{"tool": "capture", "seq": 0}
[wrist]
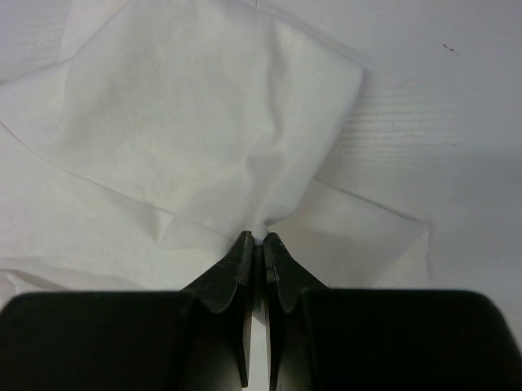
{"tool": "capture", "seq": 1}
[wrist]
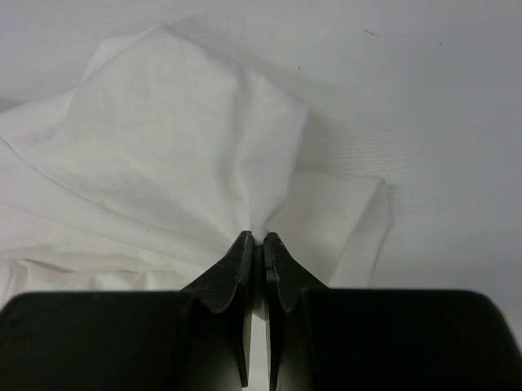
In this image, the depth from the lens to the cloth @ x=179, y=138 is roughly 9 inches.
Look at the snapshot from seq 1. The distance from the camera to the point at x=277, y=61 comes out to 9 inches.
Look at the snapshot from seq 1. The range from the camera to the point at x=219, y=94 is 8 inches.
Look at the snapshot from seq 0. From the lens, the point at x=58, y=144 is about 8 inches away.
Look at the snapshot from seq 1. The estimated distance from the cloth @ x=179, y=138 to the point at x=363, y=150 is 5 inches.
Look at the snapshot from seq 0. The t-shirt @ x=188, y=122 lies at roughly 8 inches from the camera.
